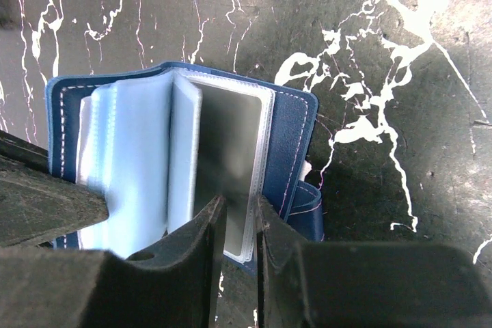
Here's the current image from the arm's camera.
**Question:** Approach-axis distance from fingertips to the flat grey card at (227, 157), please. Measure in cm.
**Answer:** 1.3 centimeters

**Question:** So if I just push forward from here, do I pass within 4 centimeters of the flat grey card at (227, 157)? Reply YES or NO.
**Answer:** YES

